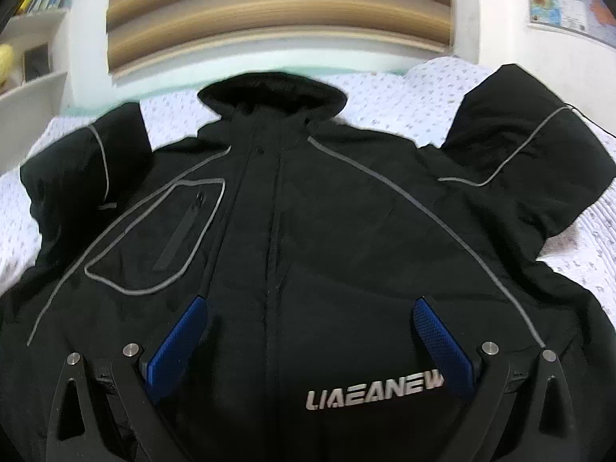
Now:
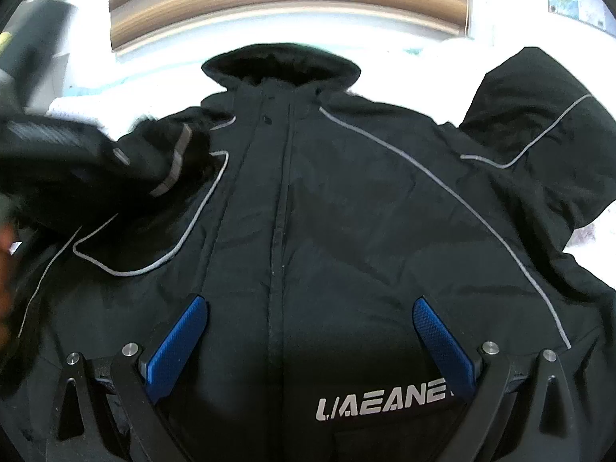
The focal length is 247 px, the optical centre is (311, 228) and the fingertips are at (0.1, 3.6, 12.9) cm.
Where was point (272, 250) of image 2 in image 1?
[268, 272]
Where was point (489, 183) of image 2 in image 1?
[465, 202]
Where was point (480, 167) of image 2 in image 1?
[456, 188]
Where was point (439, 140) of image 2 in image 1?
[419, 165]
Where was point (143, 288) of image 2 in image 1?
[151, 304]
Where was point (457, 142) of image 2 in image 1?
[436, 165]
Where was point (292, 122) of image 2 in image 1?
[283, 151]
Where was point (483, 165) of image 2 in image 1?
[459, 185]
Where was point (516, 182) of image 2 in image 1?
[489, 200]
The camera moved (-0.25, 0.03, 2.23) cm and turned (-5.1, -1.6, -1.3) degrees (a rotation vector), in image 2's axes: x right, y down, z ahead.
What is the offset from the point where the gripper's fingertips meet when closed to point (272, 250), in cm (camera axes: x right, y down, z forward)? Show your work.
Same point in image 1: (268, 272)
Lens distortion: small
Without the rotation = (268, 272) rotated by (5.1, 1.6, 1.3) degrees = (275, 249)
Parallax in x = 275 - 272 = 3 px, too small to triangulate
Depth ≈ 14.4 cm
Right of the camera = (x - centre x) · depth / focal length = (272 - 311) · 14.4 / 247 = -2.3 cm
Down from the camera = (y - centre y) · depth / focal length = (250 - 228) · 14.4 / 247 = 1.3 cm
Offset = (right, down, depth) - fingertips = (-2.3, 1.3, 14.4) - (0.1, 3.6, 12.9) = (-2.4, -2.3, 1.5) cm
Between the fingers? no
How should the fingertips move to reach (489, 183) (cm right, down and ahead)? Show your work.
Same point in image 1: (465, 202)
Lens distortion: too large to triangulate
Depth ≈ 17.6 cm
Right of the camera ≈ 16.0 cm
Down from the camera ≈ -4.0 cm
Offset = (right, down, depth) - fingertips = (16.0, -4.0, 17.6) - (0.1, 3.6, 12.9) = (15.9, -7.6, 4.7) cm
Between the fingers? no
